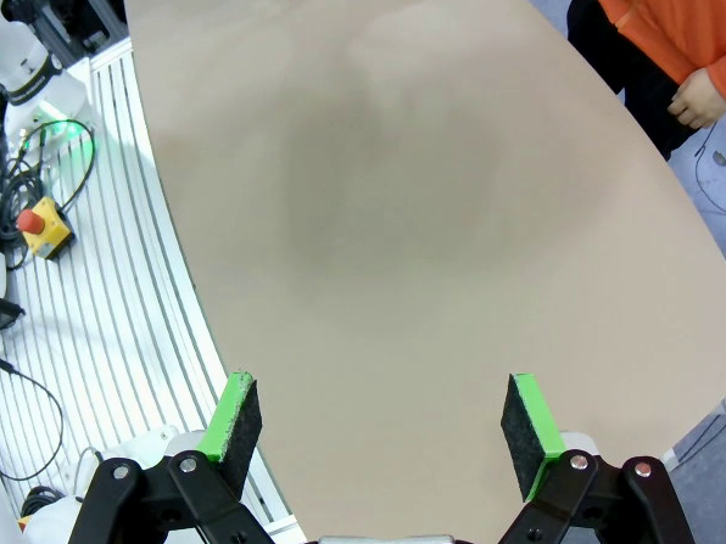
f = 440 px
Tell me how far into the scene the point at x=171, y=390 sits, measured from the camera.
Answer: 0.577 meters
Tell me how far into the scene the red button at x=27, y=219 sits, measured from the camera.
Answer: 0.566 meters
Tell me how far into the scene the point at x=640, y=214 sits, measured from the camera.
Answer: 0.459 meters
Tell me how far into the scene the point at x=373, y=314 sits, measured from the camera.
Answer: 0.446 meters
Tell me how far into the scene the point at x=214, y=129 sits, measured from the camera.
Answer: 0.525 meters
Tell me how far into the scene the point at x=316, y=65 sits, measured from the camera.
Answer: 0.546 meters
